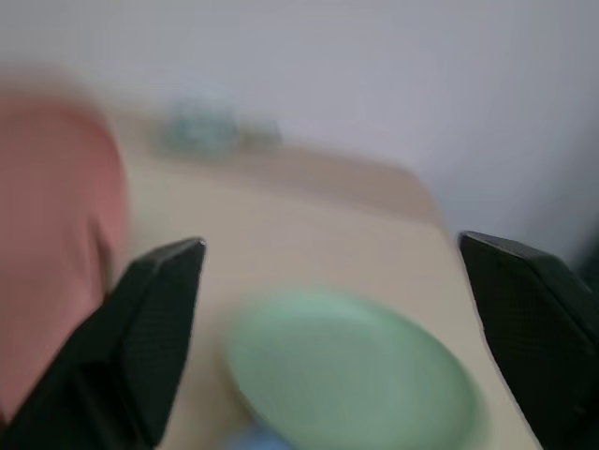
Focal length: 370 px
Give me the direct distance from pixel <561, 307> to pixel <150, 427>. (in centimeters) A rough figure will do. 8 cm
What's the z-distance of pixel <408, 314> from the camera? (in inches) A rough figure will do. 14 in
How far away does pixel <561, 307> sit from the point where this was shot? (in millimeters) 62 mm
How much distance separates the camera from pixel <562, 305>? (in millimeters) 62 mm
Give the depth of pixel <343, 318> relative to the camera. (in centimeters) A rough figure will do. 34 cm
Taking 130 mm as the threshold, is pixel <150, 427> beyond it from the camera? No
